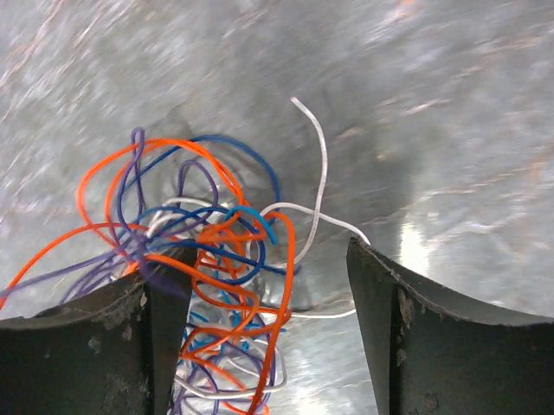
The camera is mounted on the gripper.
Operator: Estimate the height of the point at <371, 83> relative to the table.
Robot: 0 mm
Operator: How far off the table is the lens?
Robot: 153 mm
